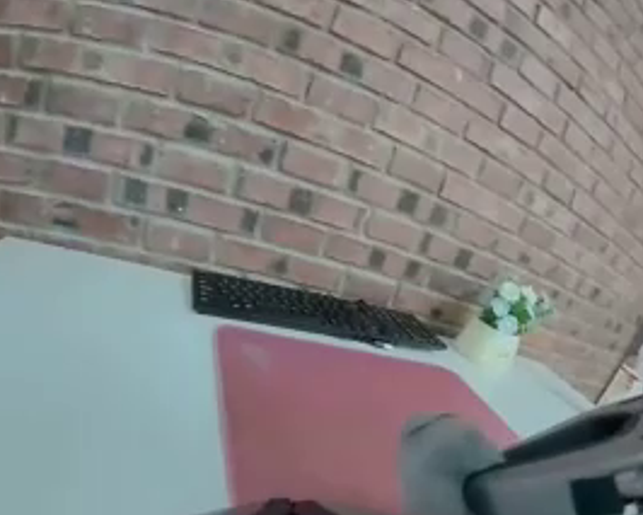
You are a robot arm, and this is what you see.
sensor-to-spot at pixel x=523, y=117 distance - 27 inches
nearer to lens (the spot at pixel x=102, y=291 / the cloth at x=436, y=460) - the cloth at x=436, y=460
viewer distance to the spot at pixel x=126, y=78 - 19 inches
